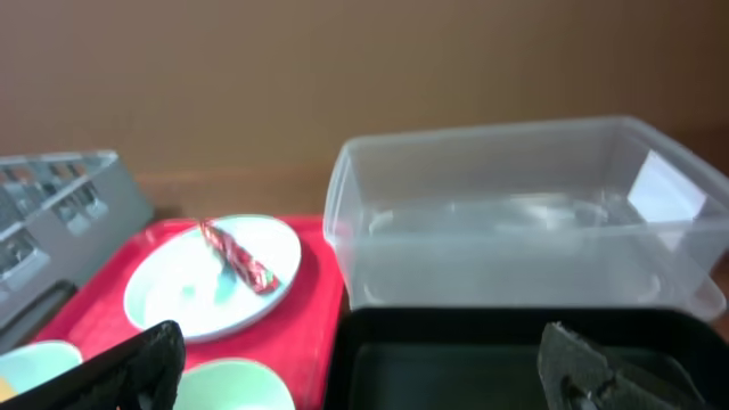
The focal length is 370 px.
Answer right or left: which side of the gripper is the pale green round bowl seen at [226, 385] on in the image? Left
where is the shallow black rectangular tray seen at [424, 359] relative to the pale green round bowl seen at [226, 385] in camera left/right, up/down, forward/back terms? Right: 0.152 m, up: 0.007 m, forward: 0.030 m
